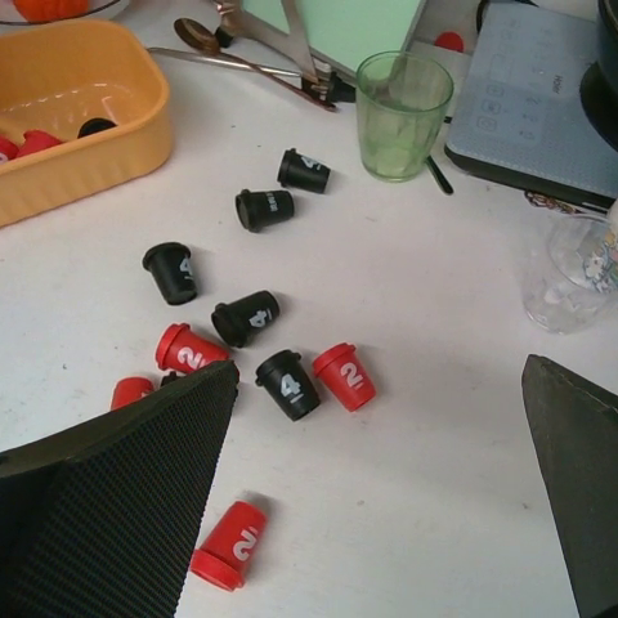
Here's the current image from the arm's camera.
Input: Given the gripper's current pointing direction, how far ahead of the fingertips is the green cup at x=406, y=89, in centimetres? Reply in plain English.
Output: Along the tool axis, the green cup at x=406, y=89 sits beyond the tool tip by 37.2 cm.
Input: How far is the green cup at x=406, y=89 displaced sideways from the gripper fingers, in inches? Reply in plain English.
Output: The lateral offset of the green cup at x=406, y=89 from the gripper fingertips is 1.2 in to the right.
